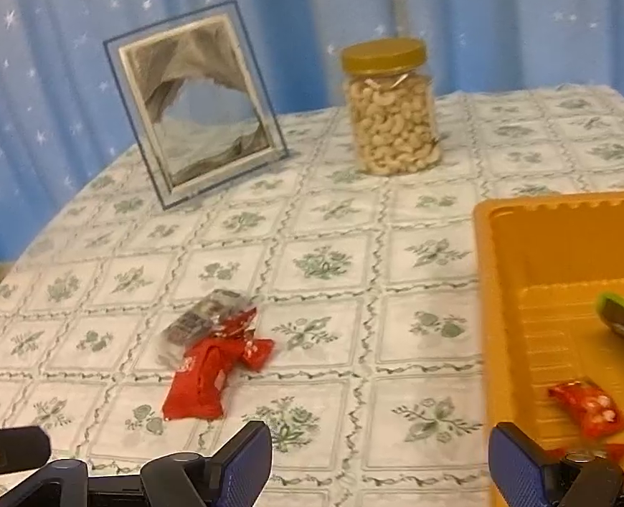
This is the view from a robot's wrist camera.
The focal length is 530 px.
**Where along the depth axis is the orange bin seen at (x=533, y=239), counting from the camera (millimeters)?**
372

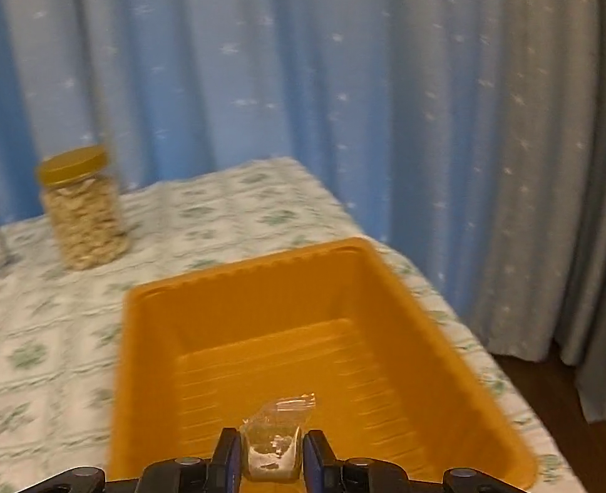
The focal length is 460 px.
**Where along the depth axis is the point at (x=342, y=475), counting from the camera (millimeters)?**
91

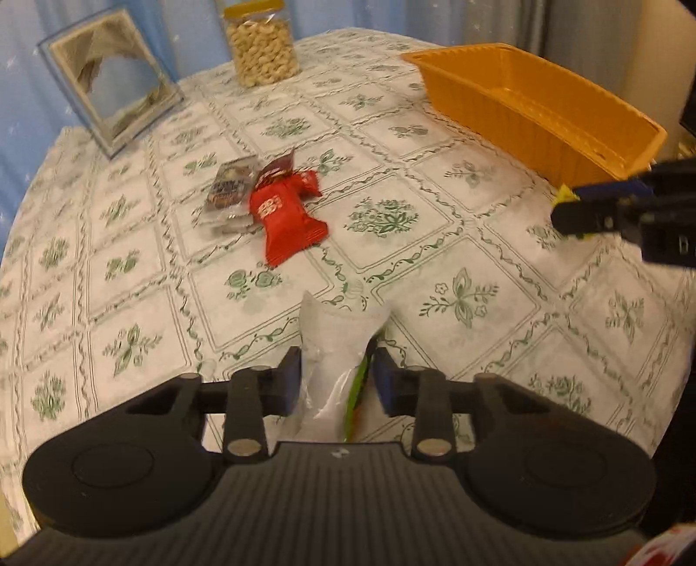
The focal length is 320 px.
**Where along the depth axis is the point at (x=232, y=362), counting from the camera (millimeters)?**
178

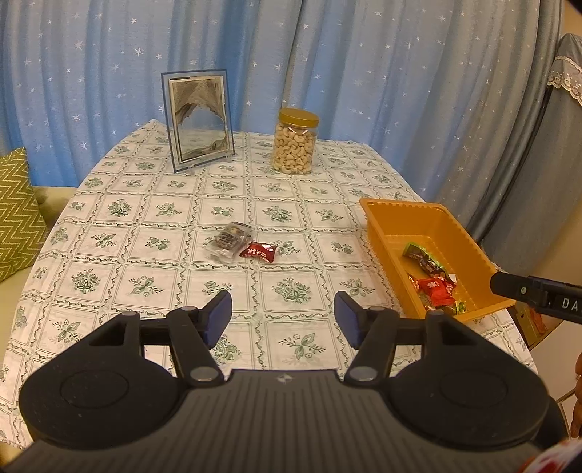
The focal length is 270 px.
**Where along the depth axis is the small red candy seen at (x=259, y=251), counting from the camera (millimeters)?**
402

